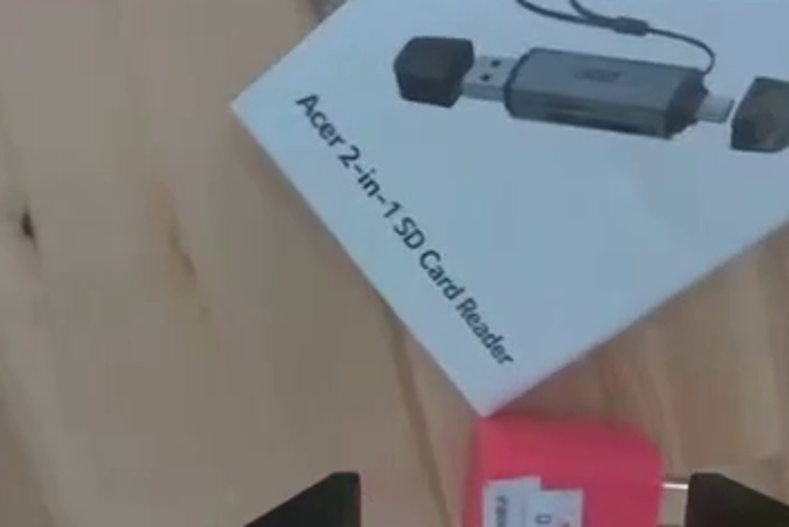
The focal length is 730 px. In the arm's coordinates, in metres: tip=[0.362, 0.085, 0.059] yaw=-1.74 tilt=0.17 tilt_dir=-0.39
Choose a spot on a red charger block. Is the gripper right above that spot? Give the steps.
Red charger block: pixel (568, 474)
Spot straight below the gripper: (499, 414)
Error right in the picture ≈ 0.014 m
Error up in the picture ≈ -0.010 m
Picture right, in the arm's axes = (cos(yaw), sin(yaw)) = (cos(-1.74), sin(-1.74)) = (-0.168, -0.986)
Picture up, in the arm's axes = (-sin(yaw), cos(yaw)) = (0.986, -0.168)
Move = error right × picture right + error up × picture up = 0.014 × (-0.168, -0.986) + (-0.010) × (0.986, -0.168) = (-0.012, -0.012) m
Target = tip + move = (0.362, 0.085) + (-0.012, -0.012) = (0.350, 0.073) m
Distance to move = √((-0.012)² + (-0.012)²) = 0.017 m
Lined up (within 0.02 m)? 0.017 < 0.02, so yes
